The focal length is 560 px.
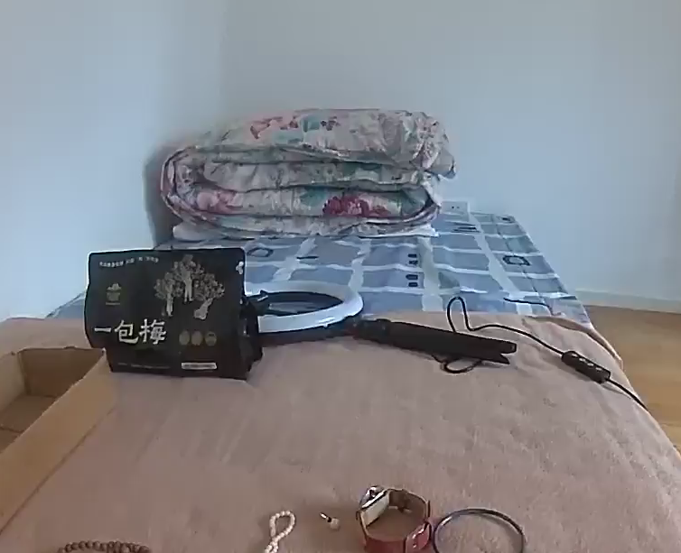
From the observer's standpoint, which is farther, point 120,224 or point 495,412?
point 120,224

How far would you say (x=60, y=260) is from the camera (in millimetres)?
1066

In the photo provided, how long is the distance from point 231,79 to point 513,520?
1784 mm

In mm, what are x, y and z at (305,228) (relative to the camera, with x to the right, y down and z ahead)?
(-92, -125, 1443)

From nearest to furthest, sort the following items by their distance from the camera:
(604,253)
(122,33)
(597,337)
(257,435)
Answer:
(257,435) → (597,337) → (122,33) → (604,253)

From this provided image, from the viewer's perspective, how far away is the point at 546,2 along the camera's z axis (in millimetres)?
1624

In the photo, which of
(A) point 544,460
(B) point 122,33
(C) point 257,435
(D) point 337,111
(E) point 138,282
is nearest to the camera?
(A) point 544,460

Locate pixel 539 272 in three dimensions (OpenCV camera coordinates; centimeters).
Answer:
(41.8, -1.6, 113.3)

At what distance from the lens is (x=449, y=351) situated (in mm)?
687

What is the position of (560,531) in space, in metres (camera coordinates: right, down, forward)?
(0.166, 0.194, 0.368)

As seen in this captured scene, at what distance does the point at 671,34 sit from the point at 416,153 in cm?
110.4

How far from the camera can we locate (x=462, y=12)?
1.680m

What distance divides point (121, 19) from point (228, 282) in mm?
937

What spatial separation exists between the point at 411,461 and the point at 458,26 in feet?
5.284

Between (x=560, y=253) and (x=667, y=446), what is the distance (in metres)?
1.453

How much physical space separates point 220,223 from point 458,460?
3.645 feet

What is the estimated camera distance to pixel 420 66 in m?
1.751

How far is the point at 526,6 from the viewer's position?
1.642 metres

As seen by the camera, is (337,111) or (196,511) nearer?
(196,511)

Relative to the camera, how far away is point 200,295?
0.660 metres

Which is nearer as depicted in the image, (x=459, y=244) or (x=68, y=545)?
(x=68, y=545)

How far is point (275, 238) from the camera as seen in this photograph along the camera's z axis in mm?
1432

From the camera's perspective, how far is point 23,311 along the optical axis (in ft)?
3.083
